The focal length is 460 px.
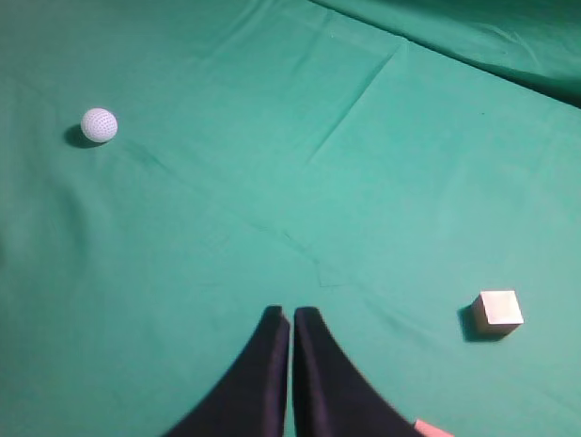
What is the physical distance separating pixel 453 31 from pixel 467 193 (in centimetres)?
25.8

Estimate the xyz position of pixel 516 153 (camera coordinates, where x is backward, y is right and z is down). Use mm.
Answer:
(-543, 265, -77)

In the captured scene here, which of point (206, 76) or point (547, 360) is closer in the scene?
point (547, 360)

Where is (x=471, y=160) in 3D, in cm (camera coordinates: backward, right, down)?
(-53.8, 21.1, -6.8)

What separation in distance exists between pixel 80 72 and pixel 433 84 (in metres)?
0.49

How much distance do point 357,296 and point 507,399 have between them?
152mm

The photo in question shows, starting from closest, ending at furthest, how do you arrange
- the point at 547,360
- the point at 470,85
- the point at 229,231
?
1. the point at 547,360
2. the point at 229,231
3. the point at 470,85

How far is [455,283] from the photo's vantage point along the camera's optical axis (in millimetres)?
460

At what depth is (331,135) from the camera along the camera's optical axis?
568 mm

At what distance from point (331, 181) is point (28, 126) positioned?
403 millimetres

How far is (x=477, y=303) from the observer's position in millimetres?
432

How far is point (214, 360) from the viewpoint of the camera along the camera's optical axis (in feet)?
1.41

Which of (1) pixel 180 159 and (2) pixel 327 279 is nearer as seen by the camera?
(2) pixel 327 279

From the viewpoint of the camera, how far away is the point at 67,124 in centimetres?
60.1

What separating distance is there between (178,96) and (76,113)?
0.14 m

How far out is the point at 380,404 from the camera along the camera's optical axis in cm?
7.6

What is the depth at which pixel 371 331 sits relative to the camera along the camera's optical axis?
0.44m

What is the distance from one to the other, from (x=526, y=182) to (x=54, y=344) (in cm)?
51.7

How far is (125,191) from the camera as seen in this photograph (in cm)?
53.8

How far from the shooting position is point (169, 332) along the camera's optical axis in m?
0.44

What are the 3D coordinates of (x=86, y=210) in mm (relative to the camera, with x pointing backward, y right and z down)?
(-521, -228, -9)

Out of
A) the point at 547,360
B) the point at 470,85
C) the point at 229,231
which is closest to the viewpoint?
the point at 547,360

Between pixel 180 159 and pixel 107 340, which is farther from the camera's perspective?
pixel 180 159
